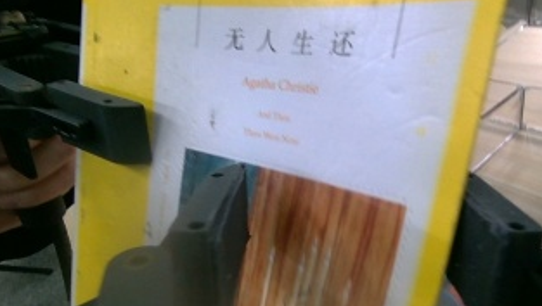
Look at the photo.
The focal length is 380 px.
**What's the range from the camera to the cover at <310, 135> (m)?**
0.103 m

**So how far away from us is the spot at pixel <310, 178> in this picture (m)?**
0.103 m

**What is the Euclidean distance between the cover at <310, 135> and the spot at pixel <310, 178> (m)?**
0.012 m

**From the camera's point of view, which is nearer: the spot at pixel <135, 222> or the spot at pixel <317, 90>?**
the spot at pixel <317, 90>

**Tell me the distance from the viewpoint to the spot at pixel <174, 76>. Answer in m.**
0.126 m

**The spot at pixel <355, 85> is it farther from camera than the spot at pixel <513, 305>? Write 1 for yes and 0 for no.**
1

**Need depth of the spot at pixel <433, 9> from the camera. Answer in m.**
0.082 m

